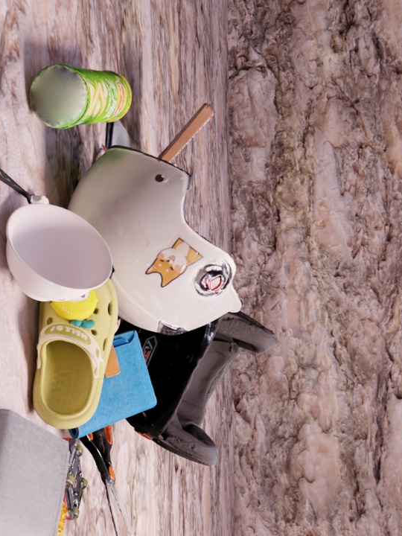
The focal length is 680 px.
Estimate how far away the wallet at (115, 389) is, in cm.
84.3
